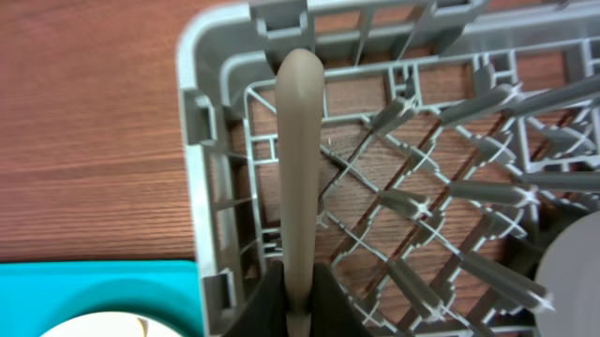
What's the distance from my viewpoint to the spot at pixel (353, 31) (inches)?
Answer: Around 7.1 inches
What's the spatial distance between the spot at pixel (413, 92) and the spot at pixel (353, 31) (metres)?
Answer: Around 0.070 metres
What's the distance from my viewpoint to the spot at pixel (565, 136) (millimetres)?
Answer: Around 207 millimetres
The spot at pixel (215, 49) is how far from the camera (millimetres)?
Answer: Around 168 millimetres
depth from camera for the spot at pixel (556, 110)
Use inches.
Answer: Around 8.9 inches
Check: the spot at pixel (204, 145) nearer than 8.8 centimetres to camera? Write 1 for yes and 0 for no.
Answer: 0
